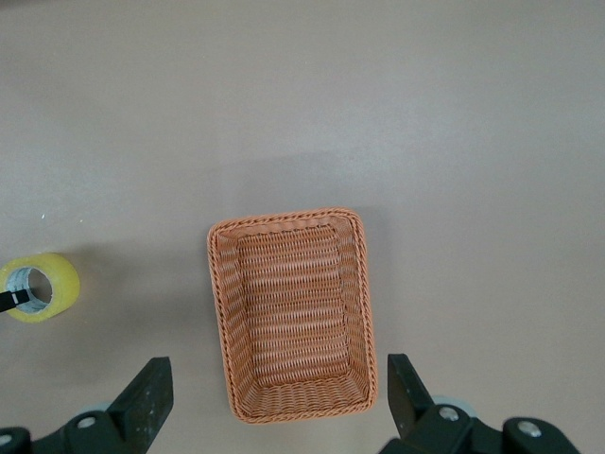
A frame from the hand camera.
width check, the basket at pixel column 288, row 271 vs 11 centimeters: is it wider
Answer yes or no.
yes

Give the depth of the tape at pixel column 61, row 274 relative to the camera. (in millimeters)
Depth: 605 millimeters.

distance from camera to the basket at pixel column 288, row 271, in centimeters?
Its depth is about 62.0 centimeters.

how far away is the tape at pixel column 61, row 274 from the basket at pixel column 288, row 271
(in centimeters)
My estimate is 37.8 centimeters.

